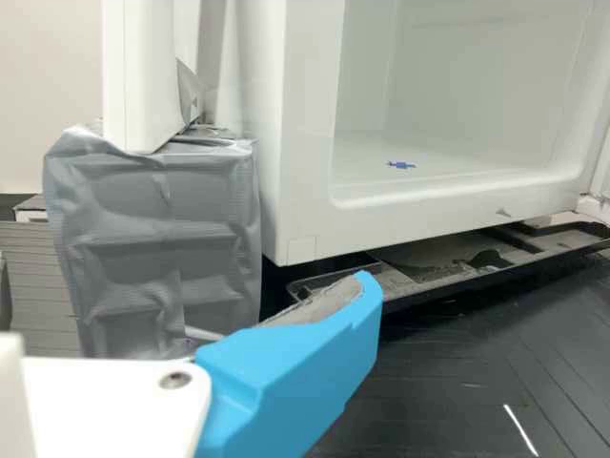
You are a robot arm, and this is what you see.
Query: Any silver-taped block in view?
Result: Yep.
